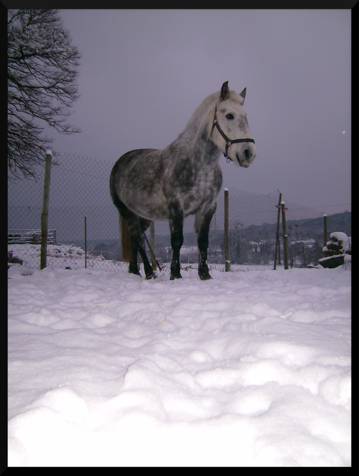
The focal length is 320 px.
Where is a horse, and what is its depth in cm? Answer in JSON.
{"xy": [181, 179], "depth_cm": 338.7}
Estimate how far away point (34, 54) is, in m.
4.71
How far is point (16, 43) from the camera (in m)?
4.50
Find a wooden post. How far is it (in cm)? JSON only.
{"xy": [45, 210], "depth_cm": 417.3}
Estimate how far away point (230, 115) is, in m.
3.15
